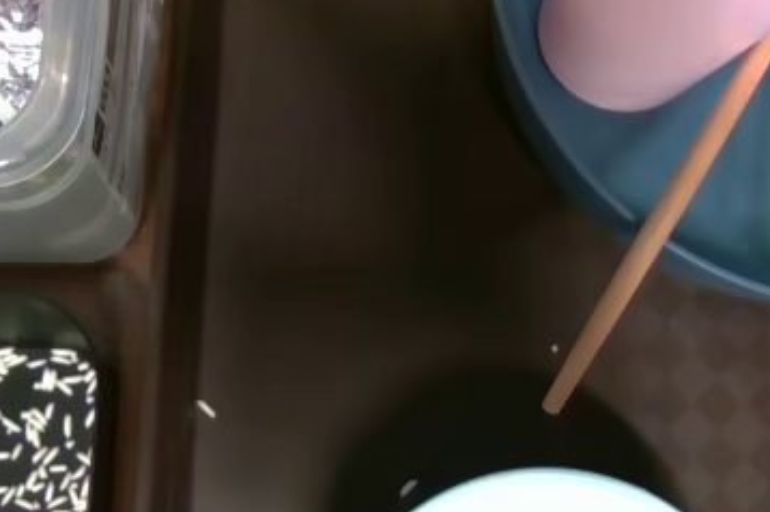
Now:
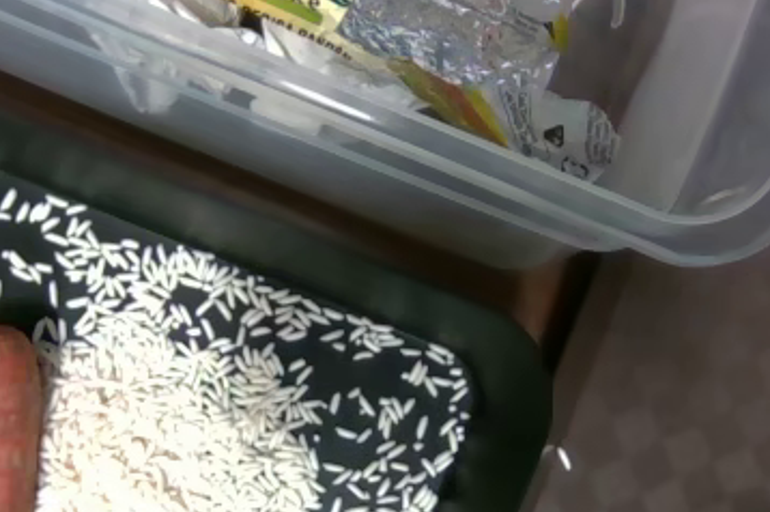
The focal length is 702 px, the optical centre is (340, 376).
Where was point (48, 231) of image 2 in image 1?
out of view
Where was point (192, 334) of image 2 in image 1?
out of view
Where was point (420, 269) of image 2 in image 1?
[21, 289]
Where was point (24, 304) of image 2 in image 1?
out of view
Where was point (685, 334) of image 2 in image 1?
[281, 261]
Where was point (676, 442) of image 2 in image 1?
[307, 357]
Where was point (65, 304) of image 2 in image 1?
out of view
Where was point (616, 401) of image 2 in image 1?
[238, 341]
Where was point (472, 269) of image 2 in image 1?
[68, 273]
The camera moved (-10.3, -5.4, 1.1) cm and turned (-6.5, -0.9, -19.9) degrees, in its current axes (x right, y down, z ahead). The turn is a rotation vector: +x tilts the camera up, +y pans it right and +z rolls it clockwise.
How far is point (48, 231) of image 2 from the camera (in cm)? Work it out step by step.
Match in image 1: out of view, so can't triangulate
Depth by eye ≈ 20.4 cm
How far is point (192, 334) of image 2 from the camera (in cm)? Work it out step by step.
Match in image 1: out of view, so can't triangulate
Depth by eye ≈ 20.6 cm
